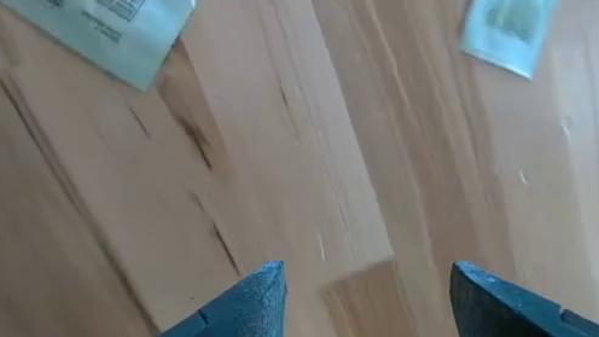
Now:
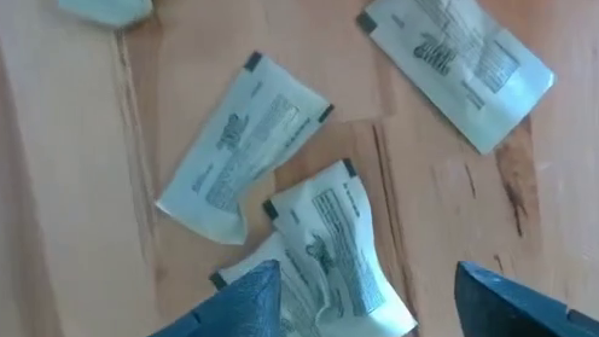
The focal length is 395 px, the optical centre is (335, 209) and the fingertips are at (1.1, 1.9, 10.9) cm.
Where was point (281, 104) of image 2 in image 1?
out of view
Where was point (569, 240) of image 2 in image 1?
[261, 164]
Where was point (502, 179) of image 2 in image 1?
[173, 113]
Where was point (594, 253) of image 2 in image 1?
[290, 172]
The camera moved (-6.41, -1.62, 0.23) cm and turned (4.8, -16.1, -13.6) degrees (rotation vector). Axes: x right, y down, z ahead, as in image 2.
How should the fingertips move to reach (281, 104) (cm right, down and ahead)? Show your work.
Same point in image 1: out of view, so can't triangulate
Depth ~ 13.2 cm
Right of the camera = (x - centre x) * depth / focal length = (281 - 335) * 13.2 / 395 = -1.8 cm
Down from the camera = (y - centre y) * depth / focal length = (104 - 209) * 13.2 / 395 = -3.5 cm
Offset = (right, down, depth) - fingertips = (-1.8, -3.5, 13.2) - (1.1, 1.9, 10.9) = (-2.9, -5.4, 2.3) cm
If I closed now, would that point be between the fingertips? no
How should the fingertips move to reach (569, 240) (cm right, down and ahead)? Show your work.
Same point in image 1: (261, 164)
Lens distortion: small
Corrected for the turn = (261, 164) rotated by (-4.8, 16.1, 13.6) degrees = (381, 195)
Shift in x = 381 - 569 = -188 px
Pixels from centre = 381 - 335 = 46 px
Depth = (focal length * move right - pixels from centre * move ahead) / shift = (395 * (-6.41) - 46 * 0.23) / (-188) = (-2531.95 - 10.58) / (-188) = -2542.53 / (-188) = 13.5 cm
Right of the camera = (x - centre x) * depth / focal length = (569 - 335) * 13.5 / 395 = 8.0 cm
Down from the camera = (y - centre y) * depth / focal length = (240 - 209) * 13.5 / 395 = 1.1 cm
Offset = (right, down, depth) - fingertips = (8.0, 1.1, 13.5) - (1.1, 1.9, 10.9) = (6.9, -0.8, 2.6) cm
If I closed now, would that point be between the fingertips? no
